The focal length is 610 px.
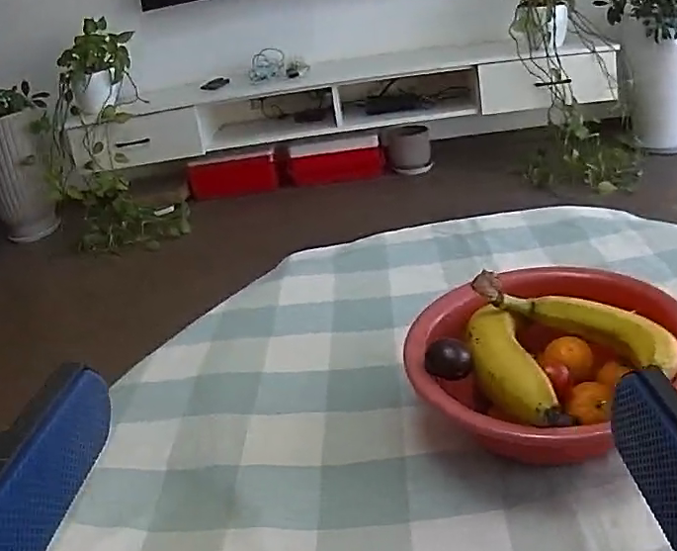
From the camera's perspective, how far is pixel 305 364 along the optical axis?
490 mm

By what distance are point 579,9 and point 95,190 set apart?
6.485 feet

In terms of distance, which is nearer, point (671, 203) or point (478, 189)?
point (671, 203)

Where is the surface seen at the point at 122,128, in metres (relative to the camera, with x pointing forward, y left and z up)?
(2.039, 0.777, 0.508)

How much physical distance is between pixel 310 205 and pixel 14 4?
1.540 metres

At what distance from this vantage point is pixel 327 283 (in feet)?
1.994

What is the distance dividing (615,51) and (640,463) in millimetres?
2176

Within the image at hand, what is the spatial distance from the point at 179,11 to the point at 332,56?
63.7 centimetres

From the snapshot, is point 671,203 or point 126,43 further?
point 126,43

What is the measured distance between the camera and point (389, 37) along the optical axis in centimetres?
223.4

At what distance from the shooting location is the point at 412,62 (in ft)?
6.759

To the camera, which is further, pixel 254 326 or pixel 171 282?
pixel 171 282

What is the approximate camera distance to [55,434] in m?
0.093

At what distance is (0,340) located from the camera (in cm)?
159.8

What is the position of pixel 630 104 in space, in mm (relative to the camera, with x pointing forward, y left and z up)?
(2026, -1088, 614)

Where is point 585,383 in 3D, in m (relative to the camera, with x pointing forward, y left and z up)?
(0.366, -0.157, -0.072)

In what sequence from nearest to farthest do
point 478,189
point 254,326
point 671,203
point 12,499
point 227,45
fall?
point 12,499 < point 254,326 < point 671,203 < point 478,189 < point 227,45

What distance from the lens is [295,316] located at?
1.839 ft

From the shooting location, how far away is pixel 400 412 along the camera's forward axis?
42.4 cm

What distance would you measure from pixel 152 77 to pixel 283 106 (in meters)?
0.548

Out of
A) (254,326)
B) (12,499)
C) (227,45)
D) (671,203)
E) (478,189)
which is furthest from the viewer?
(227,45)

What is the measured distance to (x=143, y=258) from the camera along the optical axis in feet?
6.354

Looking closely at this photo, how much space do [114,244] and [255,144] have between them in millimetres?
630
